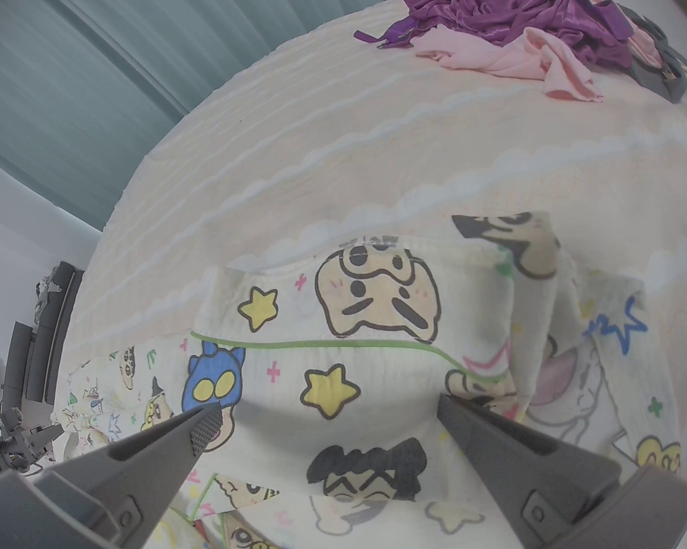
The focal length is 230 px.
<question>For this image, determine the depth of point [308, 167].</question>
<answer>16 cm</answer>
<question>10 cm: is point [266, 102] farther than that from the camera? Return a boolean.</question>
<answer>true</answer>
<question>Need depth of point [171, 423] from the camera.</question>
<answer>5 cm</answer>
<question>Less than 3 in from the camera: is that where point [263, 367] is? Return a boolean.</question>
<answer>false</answer>
